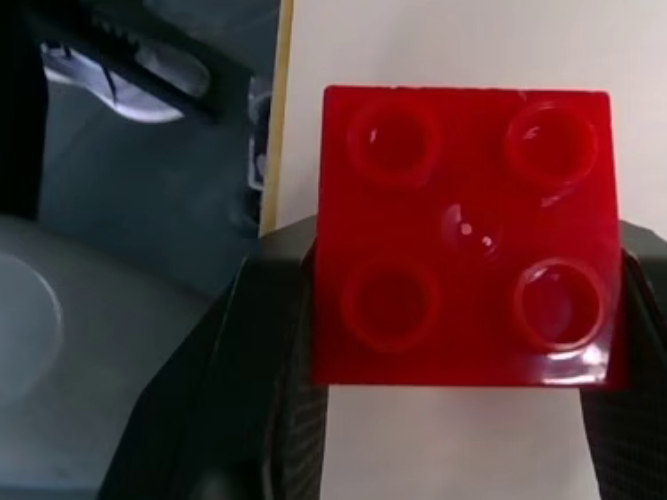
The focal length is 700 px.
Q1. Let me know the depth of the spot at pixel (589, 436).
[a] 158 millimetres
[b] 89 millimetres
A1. [b]

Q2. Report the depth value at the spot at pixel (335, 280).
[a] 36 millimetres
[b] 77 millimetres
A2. [b]

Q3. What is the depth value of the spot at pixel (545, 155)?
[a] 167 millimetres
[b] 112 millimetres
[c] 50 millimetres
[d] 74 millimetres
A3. [d]

